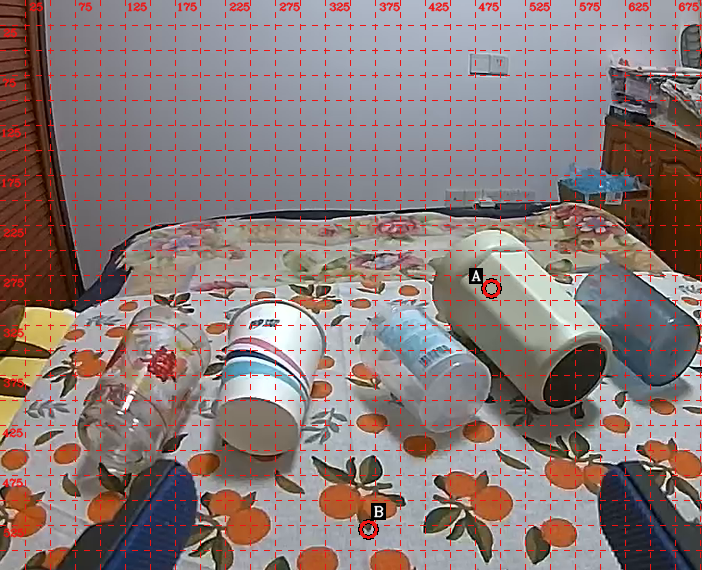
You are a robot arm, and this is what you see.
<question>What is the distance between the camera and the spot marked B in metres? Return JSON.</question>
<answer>{"value_m": 0.27}</answer>
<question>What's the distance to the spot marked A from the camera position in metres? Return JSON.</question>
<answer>{"value_m": 0.38}</answer>
